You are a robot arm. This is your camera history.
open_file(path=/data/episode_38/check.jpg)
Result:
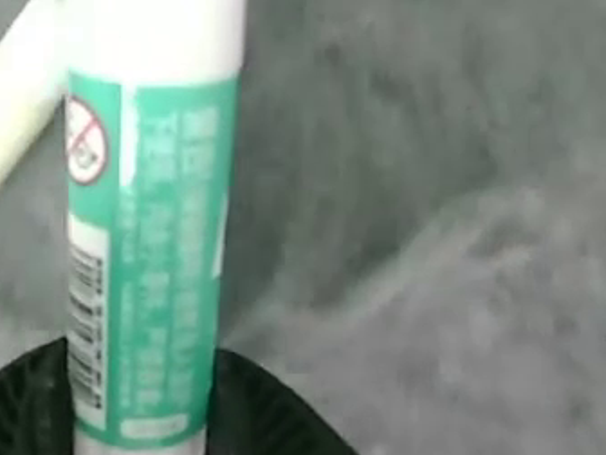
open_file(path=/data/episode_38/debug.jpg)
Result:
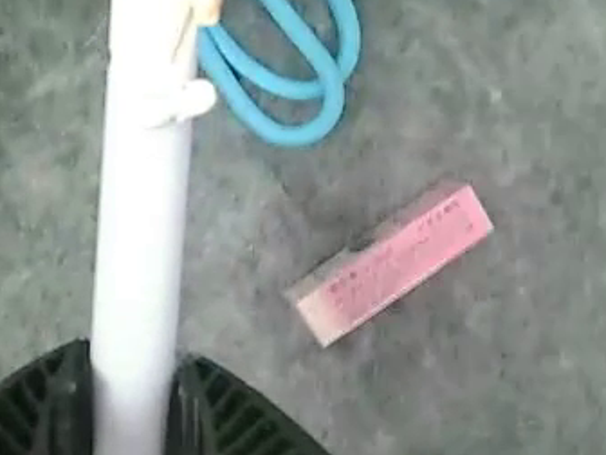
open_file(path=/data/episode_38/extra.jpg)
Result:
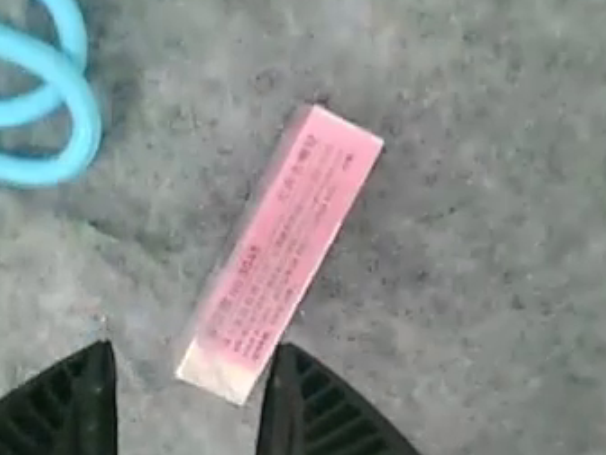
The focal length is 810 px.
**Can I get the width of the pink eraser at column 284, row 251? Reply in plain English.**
I'd say 17 mm.

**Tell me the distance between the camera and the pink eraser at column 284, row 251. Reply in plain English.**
159 mm or so.

